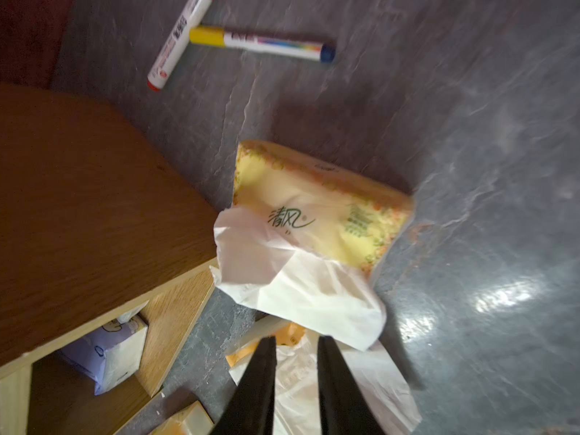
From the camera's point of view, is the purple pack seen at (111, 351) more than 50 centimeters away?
nope
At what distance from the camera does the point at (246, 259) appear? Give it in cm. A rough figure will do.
14 centimeters from the camera.
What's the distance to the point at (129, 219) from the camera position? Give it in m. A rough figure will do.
0.20 meters from the camera.
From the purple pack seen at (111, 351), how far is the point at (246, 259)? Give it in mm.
They're about 285 millimeters apart.
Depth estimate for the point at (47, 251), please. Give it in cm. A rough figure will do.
Close to 15 centimeters.
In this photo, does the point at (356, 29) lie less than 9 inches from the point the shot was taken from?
yep
